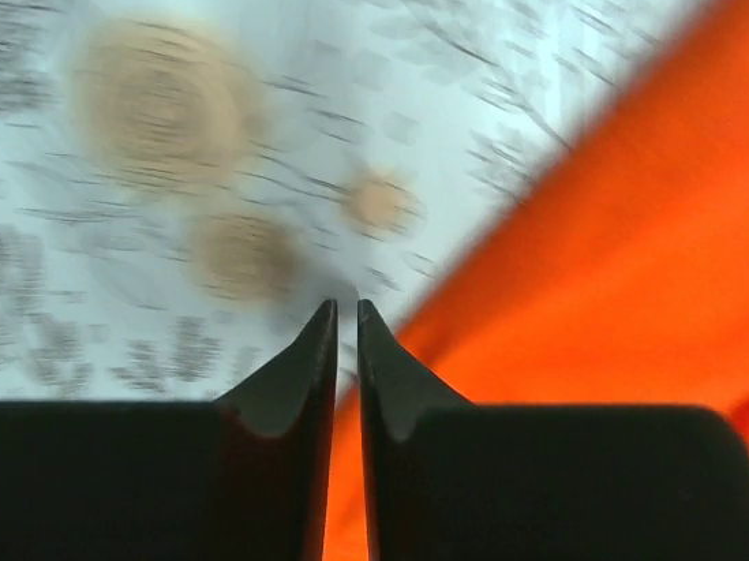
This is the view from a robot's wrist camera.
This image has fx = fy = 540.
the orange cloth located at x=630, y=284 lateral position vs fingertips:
Right by 3 inches.
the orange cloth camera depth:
6 inches.
